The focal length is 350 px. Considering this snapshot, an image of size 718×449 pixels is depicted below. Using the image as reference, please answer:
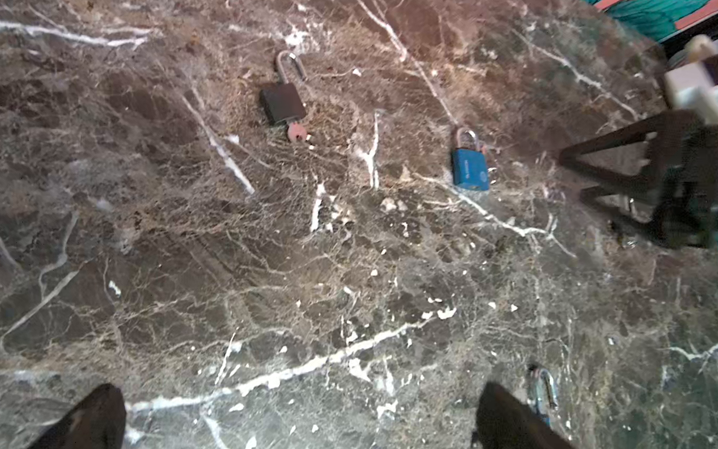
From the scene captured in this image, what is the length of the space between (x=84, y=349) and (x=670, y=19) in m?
0.977

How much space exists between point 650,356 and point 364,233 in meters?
0.396

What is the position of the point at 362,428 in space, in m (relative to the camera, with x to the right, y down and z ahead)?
(0.000, 0.138, 0.272)

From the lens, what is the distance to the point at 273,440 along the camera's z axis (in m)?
0.235

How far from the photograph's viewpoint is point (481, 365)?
1.135ft

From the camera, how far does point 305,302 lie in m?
0.265

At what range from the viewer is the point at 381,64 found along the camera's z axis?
0.353 meters

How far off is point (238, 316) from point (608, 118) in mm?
579

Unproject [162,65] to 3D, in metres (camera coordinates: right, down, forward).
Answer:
(-0.146, -0.110, 0.236)

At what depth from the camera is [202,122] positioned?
24.6 cm

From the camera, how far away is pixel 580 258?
457mm

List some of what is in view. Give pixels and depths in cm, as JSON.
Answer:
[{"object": "black padlock", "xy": [282, 103], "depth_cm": 27.3}]

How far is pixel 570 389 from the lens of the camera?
40.1cm

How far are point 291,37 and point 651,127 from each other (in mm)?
294

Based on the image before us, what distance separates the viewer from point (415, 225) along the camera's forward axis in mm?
337

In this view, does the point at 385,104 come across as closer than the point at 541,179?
Yes

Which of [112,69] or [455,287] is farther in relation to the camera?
[455,287]

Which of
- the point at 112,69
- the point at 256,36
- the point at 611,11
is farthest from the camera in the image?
the point at 611,11
